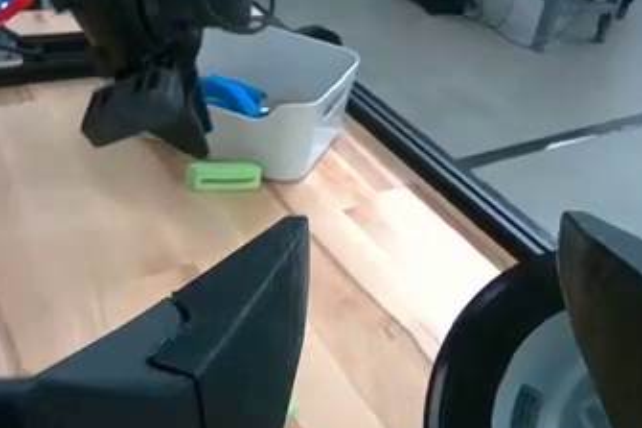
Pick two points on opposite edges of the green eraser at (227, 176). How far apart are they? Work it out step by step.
Physical size ≈ 5.8 cm
Opposite edges: (188, 176), (261, 176)
Size in pixels = 261 - 188 = 73 px
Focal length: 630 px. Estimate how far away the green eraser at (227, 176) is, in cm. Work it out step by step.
Distance = focal length × physical size / size in pixels = 630 × 5.8 / 73 = 50.1 cm
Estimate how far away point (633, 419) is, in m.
0.084
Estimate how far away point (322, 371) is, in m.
0.375
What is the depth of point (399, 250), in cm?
48.9
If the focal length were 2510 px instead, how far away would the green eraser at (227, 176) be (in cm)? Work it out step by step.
Distance = focal length × physical size / size in pixels = 2510 × 5.8 / 73 = 199.4 cm
